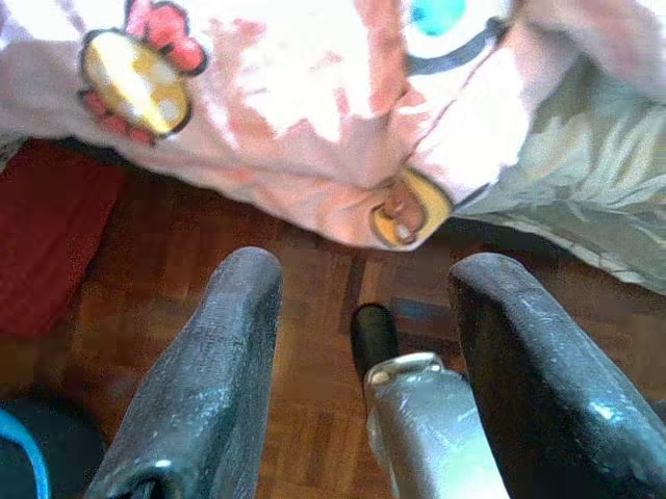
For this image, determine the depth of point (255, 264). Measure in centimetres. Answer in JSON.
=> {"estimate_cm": 9.0}
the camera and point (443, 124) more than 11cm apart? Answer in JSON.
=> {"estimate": true}
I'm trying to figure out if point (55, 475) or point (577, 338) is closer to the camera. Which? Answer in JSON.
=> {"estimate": "point (577, 338)"}
